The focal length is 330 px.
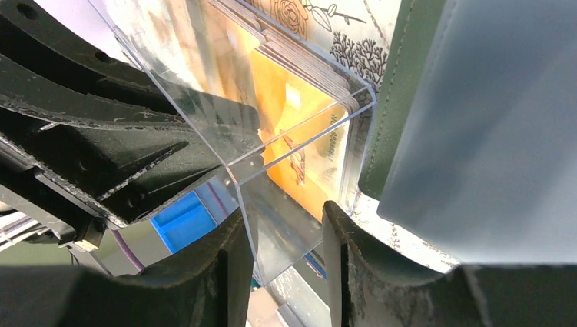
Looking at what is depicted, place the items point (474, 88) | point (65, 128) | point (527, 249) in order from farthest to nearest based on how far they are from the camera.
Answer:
1. point (65, 128)
2. point (527, 249)
3. point (474, 88)

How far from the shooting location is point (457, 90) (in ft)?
0.220

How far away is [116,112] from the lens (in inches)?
5.47

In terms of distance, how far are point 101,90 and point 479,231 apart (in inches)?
6.33

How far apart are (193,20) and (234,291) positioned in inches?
5.92

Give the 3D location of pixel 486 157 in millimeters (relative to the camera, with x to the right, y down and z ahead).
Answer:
(45, -1, 74)

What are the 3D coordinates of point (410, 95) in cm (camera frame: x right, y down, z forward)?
(3.2, -1.8, 8.6)

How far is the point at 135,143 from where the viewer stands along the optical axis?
0.151 meters

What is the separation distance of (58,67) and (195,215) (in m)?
0.626

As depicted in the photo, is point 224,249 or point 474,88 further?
point 224,249

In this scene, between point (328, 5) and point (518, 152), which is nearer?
point (518, 152)

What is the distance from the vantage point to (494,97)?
0.064 metres

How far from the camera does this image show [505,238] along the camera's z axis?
0.087 m

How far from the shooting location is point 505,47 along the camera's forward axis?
0.056 meters

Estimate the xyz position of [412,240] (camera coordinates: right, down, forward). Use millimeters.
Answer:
(57, 35, 151)

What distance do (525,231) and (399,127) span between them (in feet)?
0.135

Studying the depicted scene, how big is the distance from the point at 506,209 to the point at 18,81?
0.166m

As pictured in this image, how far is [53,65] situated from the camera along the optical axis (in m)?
0.145

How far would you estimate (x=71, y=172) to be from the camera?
145mm

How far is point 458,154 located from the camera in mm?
78

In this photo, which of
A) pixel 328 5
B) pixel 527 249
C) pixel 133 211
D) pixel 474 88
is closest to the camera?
pixel 474 88
